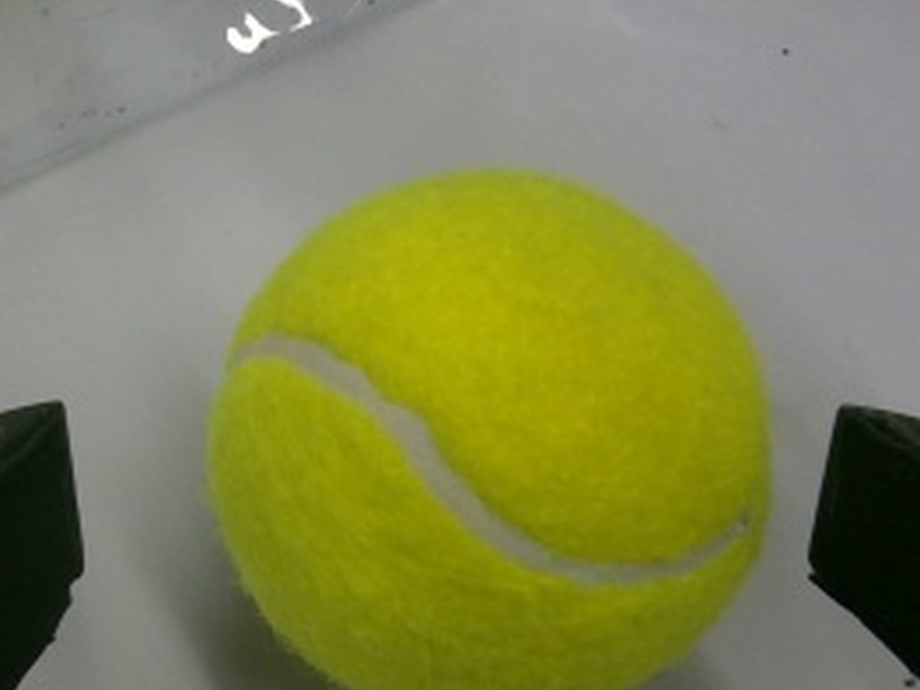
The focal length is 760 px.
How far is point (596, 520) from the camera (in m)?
0.07
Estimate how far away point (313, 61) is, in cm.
16.0
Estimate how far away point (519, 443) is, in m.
0.07
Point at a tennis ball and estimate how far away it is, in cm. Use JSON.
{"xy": [487, 443], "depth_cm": 6.6}
